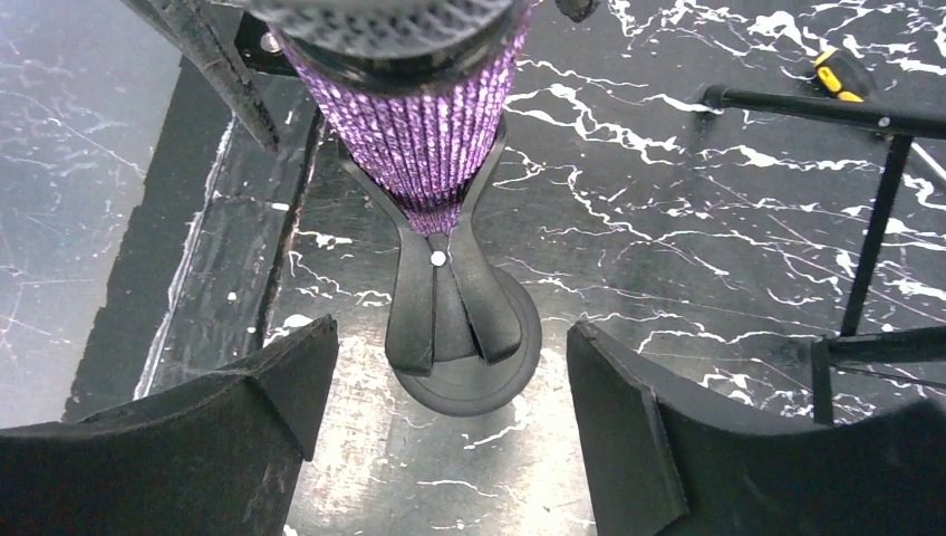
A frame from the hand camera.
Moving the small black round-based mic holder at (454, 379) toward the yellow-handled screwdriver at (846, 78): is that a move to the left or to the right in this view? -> Right
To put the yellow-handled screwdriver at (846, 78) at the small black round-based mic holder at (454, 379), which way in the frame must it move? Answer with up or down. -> Down
